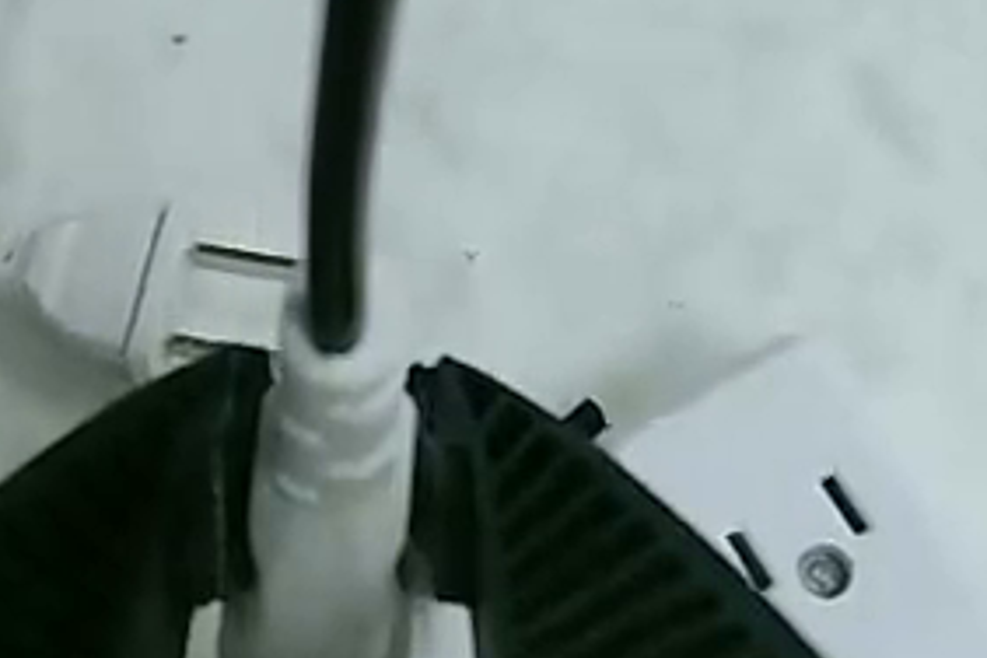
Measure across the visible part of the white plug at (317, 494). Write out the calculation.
Real size ≈ 1.3 cm
Endpoints: (253, 487), (410, 505)
Size in the image = √((410 - 253)² + (505 - 487)²) = 158 px
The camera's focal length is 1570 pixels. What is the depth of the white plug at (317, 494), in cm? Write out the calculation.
Depth = focal length × real size / size in the image = 1570 × 1.3 / 158 = 12.9 cm
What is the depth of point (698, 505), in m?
0.170
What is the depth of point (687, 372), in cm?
19.8
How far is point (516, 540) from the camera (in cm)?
11.5
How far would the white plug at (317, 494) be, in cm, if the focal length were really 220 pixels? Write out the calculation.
Depth = focal length × real size / size in the image = 220 × 1.3 / 158 = 1.8 cm
